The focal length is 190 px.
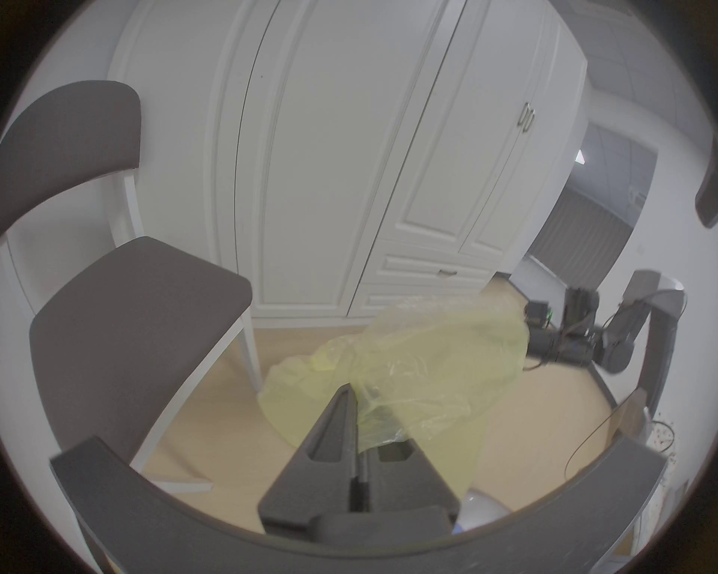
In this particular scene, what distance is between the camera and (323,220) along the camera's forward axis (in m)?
0.500

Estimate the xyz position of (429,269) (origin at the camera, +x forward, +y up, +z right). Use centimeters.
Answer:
(75.8, 7.3, 28.6)

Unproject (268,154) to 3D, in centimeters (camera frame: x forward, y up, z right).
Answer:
(35.0, 29.2, -19.8)

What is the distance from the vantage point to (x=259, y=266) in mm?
530

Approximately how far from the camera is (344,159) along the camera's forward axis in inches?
16.04

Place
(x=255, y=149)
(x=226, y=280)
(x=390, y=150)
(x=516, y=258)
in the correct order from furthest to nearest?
(x=516, y=258)
(x=390, y=150)
(x=255, y=149)
(x=226, y=280)

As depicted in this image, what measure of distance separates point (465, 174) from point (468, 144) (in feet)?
0.315

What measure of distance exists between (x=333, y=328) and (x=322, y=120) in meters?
0.740

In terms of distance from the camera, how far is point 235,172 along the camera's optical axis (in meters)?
0.350

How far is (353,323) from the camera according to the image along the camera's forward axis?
862 mm

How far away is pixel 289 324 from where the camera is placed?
0.751 m

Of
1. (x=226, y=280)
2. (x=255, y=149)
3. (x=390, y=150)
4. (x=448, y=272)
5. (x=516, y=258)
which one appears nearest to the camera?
(x=226, y=280)

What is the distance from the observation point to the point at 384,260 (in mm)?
654

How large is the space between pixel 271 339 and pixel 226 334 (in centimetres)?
46.2

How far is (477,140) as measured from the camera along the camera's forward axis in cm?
44.3

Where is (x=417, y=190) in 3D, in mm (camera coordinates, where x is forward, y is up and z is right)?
(515, 283, 169)

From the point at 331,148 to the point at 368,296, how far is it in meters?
0.524

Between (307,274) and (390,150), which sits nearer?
(390,150)

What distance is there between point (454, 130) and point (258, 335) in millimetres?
949

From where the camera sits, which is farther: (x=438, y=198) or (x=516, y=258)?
(x=516, y=258)

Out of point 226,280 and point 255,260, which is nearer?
point 226,280

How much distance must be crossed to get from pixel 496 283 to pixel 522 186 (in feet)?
5.409

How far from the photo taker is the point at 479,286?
98.5 cm
